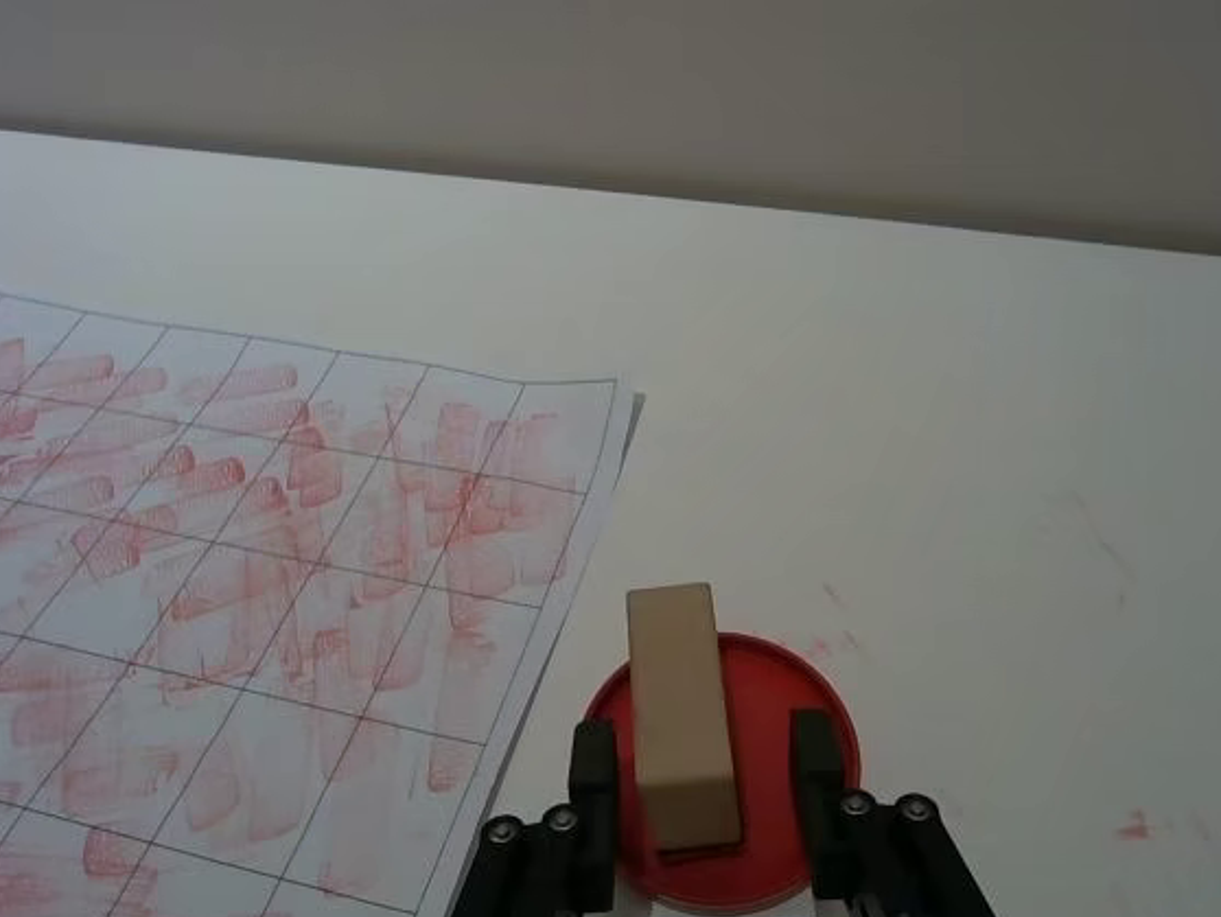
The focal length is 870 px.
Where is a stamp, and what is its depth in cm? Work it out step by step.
Pixel: (685, 714)
Edge pixels: (662, 588), (695, 849)
Apparent size = √((695 - 662)² + (849 - 588)²) = 263 px
Real size ≈ 5.2 cm
Distance from the camera = focal length × real size / apparent size = 870 × 5.2 / 263 = 17.2 cm
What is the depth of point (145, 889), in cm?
19.3
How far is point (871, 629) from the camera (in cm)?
22.8
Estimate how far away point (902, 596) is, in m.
0.23
